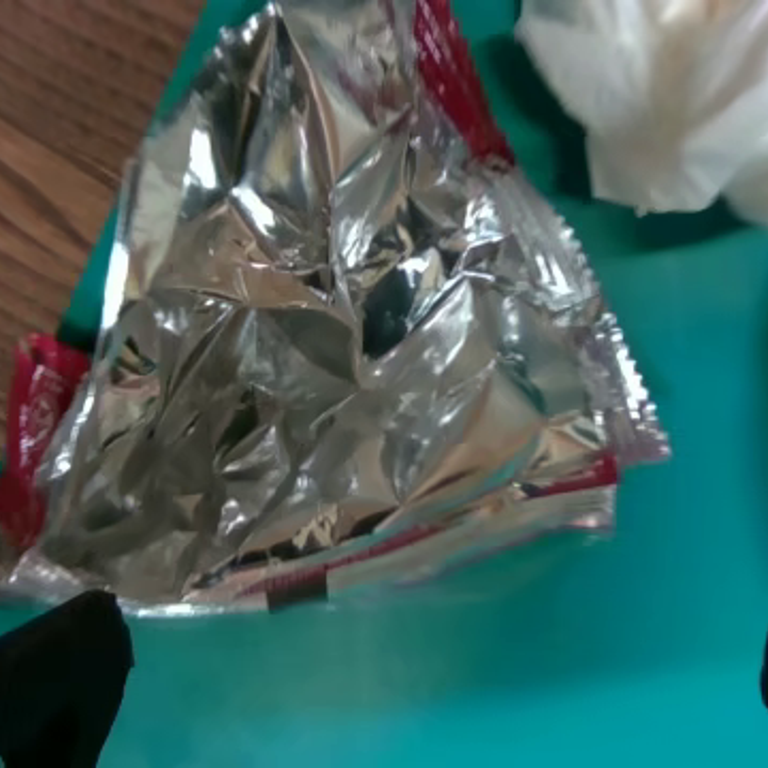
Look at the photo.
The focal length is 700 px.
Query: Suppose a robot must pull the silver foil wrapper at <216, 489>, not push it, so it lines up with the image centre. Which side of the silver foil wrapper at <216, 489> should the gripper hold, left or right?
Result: right
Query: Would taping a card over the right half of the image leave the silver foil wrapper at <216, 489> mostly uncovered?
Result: yes
